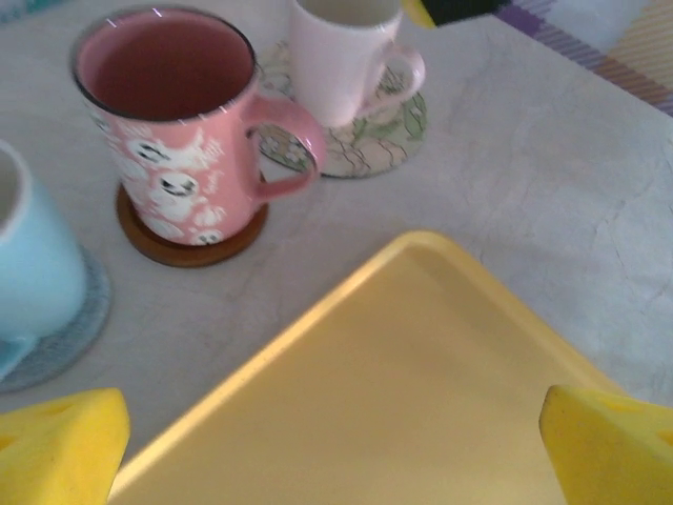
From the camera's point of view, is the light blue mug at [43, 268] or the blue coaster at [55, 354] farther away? The blue coaster
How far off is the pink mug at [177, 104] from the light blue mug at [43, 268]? 116 millimeters
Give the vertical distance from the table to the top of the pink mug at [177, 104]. 126 millimeters
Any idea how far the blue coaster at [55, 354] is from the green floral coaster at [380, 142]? 288 millimeters
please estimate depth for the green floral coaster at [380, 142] 365 millimeters
